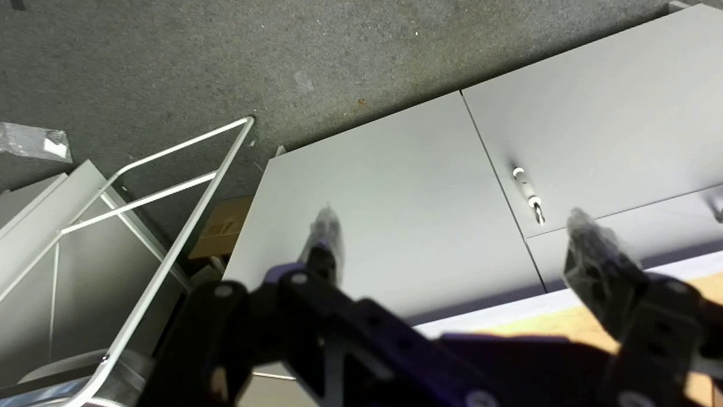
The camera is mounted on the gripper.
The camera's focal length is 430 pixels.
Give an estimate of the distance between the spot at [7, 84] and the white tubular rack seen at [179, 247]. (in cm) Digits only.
108.8
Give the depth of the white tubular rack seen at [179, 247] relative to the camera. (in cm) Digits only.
90.0
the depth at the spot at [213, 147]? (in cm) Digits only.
155.5
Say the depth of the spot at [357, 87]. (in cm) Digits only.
137.3
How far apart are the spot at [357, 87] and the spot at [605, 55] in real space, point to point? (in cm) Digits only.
69.8
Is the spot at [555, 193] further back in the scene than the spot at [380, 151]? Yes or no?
No.
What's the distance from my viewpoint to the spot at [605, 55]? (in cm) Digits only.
111.8
